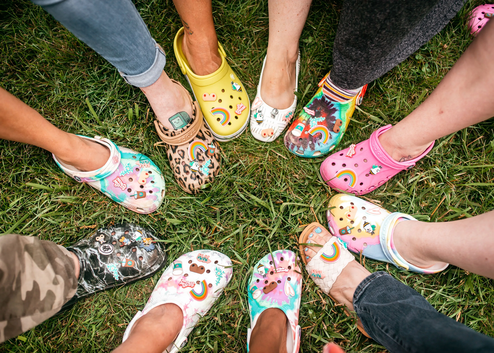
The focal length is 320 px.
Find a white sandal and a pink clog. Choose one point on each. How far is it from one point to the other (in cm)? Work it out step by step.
White sandal: at (270, 115), depth ≈ 63.0 cm
Pink clog: at (364, 166), depth ≈ 60.7 cm
Difference across the image ≈ 20.3 cm
Depth difference = 63.0 - 60.7 = 2.3 cm
Straight-line distance = sqrt(difference across the image^2 + depth difference^2) = sqrt(20.3^2 + 2.3^2) = 20.4 cm
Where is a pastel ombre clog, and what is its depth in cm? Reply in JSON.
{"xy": [369, 231], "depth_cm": 60.3}
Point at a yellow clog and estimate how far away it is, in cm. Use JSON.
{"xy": [218, 95], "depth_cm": 61.5}
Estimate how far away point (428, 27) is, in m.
0.577
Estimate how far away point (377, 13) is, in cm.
40.5
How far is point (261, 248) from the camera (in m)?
0.641
